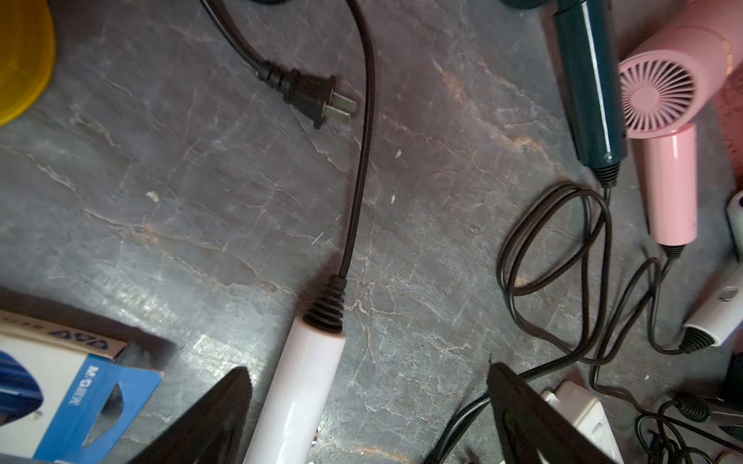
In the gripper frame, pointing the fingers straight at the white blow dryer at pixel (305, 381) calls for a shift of 3 centimeters to the left and 4 centimeters down.
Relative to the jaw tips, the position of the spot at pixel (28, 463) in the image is lower.
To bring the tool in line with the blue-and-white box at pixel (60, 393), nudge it left.
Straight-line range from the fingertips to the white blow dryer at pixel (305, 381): 6 centimeters.
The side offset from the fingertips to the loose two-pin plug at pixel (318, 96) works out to 3 centimeters to the left.
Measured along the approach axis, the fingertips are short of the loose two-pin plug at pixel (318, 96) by 10 centimeters.
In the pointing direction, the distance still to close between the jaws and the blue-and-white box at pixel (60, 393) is 1 centimeter.
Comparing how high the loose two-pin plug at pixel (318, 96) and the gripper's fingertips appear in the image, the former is higher.
